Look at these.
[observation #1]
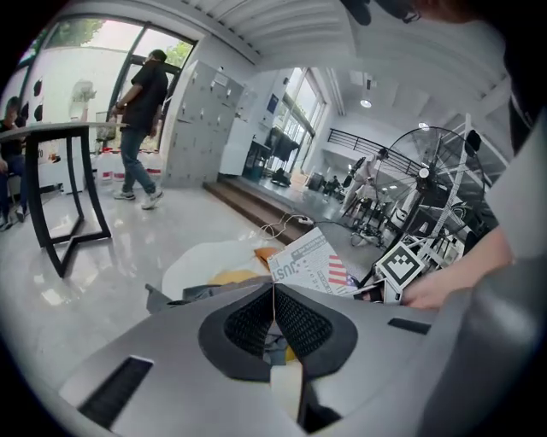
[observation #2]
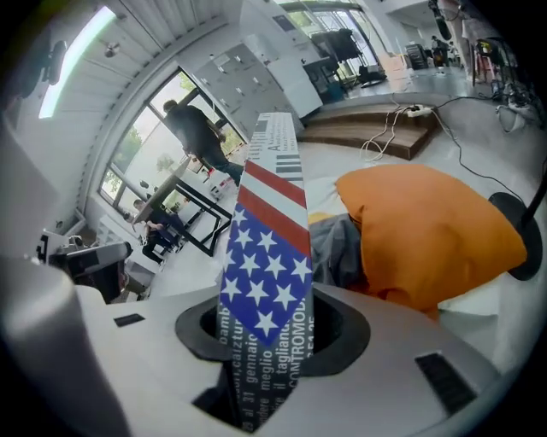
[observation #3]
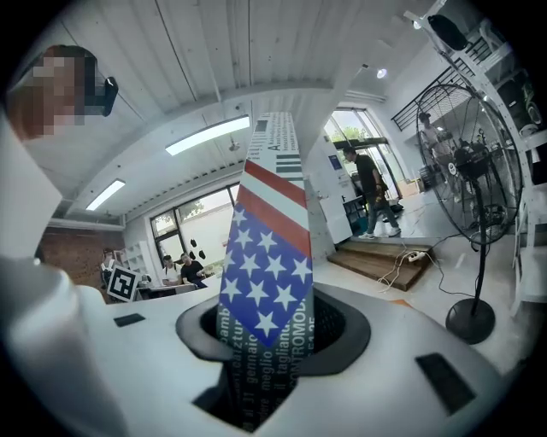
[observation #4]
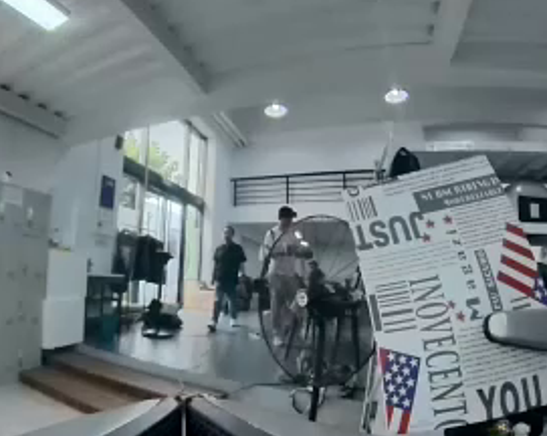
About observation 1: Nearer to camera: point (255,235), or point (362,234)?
point (255,235)
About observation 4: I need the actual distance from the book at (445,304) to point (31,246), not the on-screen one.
10.3 feet
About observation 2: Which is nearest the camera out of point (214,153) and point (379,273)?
point (379,273)
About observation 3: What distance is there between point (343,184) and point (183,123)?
12.9 feet
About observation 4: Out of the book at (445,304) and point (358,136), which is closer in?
the book at (445,304)
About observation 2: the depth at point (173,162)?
6.2 feet
